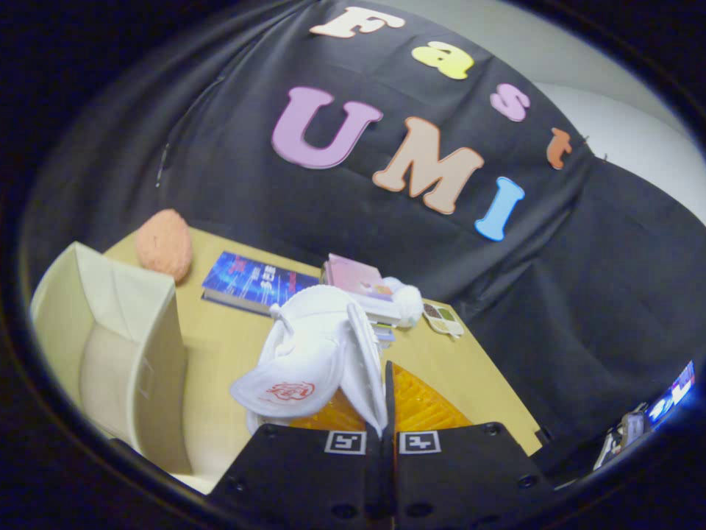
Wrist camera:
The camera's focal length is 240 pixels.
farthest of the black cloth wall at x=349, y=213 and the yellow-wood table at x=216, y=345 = The black cloth wall.
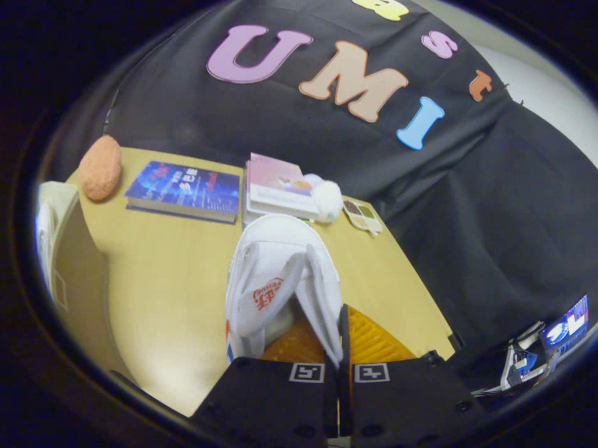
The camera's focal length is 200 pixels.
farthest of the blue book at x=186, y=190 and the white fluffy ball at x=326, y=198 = The white fluffy ball.
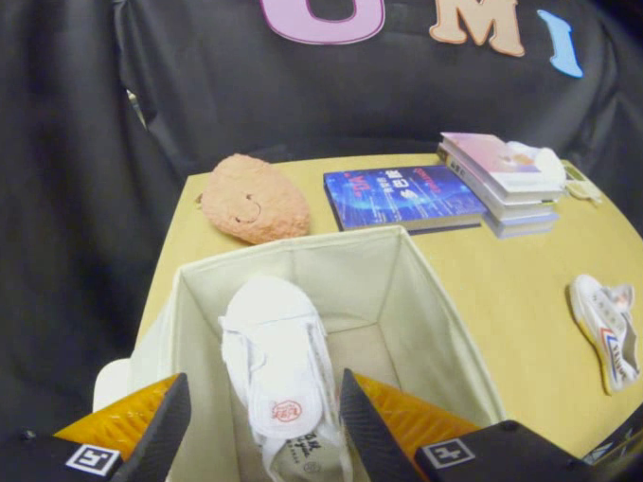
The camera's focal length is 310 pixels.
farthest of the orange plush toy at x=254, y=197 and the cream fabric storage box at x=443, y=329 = The orange plush toy.
